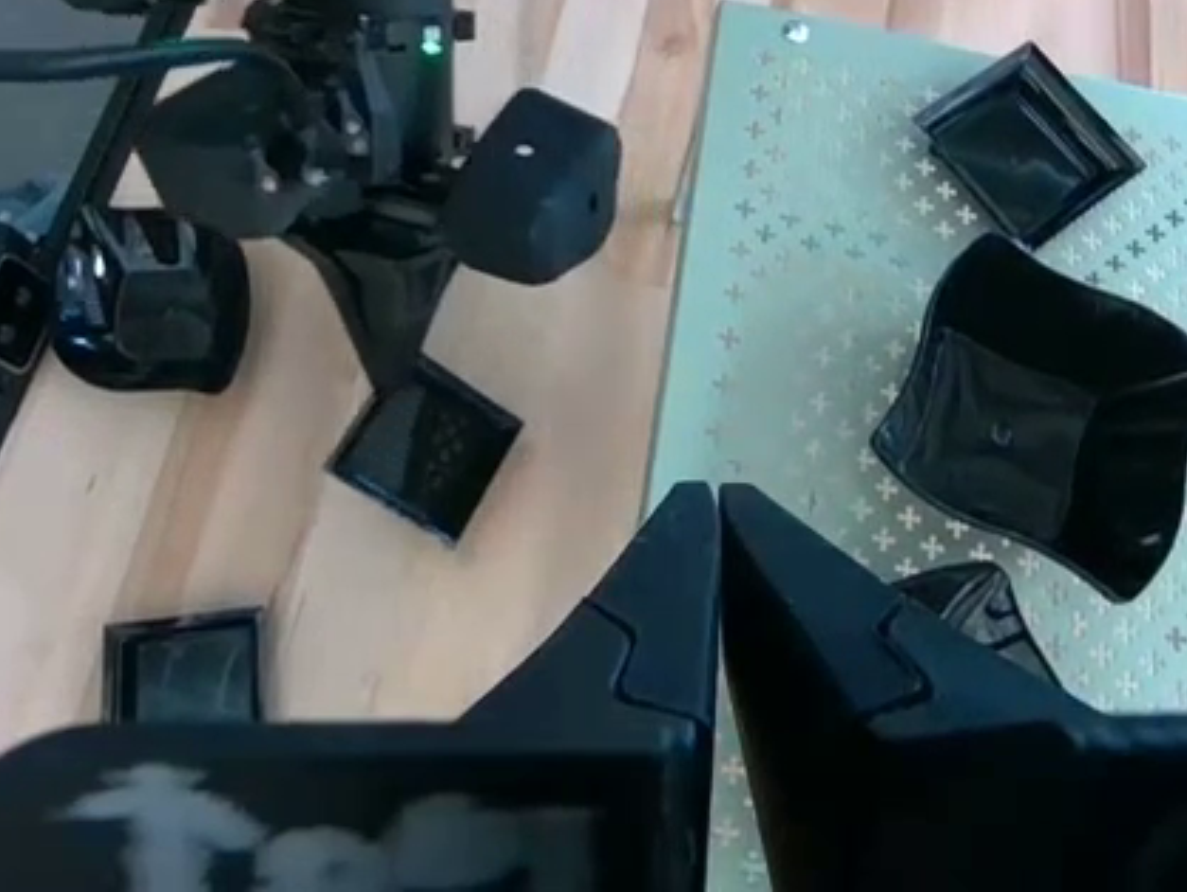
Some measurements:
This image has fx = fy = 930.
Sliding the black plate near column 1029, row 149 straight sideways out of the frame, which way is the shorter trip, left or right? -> right
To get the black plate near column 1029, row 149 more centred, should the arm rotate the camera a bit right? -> yes
